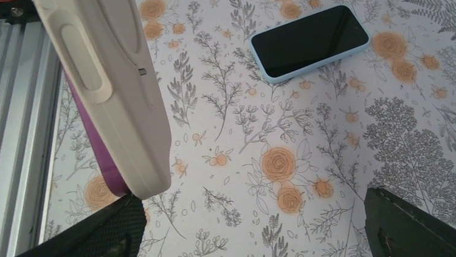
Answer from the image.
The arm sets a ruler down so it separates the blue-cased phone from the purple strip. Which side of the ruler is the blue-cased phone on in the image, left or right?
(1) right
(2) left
1
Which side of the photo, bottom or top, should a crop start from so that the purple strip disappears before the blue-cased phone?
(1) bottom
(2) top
1
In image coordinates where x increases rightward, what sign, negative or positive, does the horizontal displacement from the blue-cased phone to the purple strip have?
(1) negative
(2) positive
1
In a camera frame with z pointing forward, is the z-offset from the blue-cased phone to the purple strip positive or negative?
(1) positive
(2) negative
2
